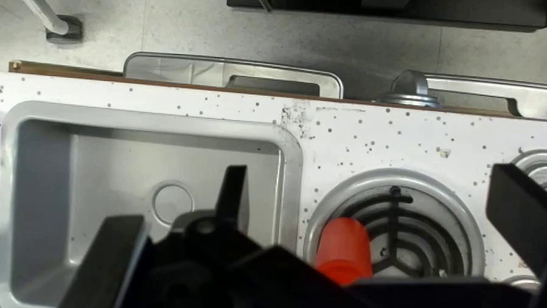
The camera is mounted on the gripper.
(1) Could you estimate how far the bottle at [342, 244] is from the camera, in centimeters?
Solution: Approximately 28.2 centimeters.
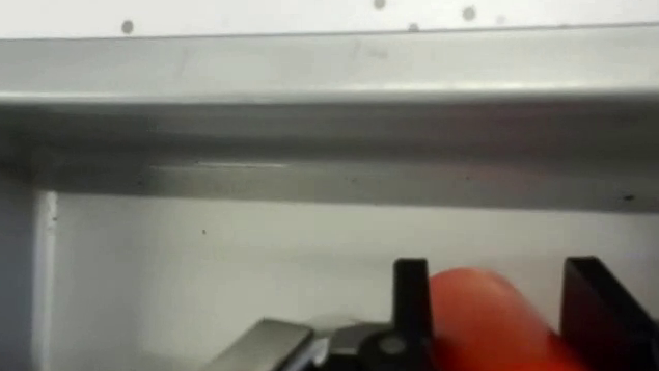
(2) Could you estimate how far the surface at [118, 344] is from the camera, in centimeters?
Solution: Approximately 25.3 centimeters.
